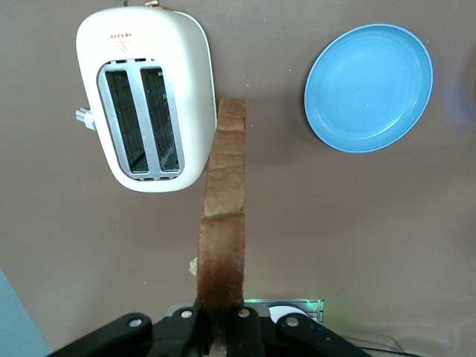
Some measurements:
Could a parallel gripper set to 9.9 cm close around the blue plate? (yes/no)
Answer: no
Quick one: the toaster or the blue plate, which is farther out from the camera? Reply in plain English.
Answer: It would be the blue plate.
